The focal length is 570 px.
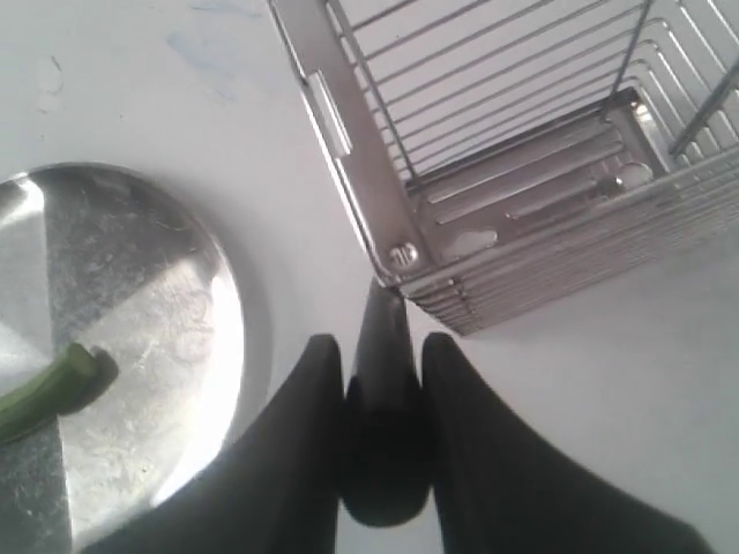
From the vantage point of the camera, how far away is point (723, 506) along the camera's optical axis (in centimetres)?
30.0

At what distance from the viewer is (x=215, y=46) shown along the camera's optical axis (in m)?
0.448

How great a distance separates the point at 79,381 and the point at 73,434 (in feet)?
0.103

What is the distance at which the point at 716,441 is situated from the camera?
310 mm

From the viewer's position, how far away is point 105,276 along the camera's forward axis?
0.381 m

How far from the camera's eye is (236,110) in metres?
0.426

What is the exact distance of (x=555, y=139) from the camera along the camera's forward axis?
1.197 feet

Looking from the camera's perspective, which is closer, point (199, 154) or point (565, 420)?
point (565, 420)

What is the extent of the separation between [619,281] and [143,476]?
0.302m

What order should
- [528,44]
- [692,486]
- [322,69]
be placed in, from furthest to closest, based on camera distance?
[528,44], [692,486], [322,69]

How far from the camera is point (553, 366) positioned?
1.094ft

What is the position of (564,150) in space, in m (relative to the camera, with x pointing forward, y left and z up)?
(0.362, -0.124, 0.063)

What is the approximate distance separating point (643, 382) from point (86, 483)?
0.326m

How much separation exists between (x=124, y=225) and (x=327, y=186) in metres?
0.140

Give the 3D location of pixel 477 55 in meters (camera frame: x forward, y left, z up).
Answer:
(0.405, -0.077, 0.138)

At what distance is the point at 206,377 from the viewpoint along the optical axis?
13.76 inches

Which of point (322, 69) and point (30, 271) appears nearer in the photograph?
point (322, 69)

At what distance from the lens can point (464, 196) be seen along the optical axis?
366 millimetres

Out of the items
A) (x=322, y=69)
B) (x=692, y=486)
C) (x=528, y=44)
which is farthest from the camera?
(x=528, y=44)

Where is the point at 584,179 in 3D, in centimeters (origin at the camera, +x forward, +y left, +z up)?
(35.4, -13.4, 4.4)

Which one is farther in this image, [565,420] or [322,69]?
[565,420]

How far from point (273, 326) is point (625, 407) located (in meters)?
0.213

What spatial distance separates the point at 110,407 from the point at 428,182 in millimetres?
243
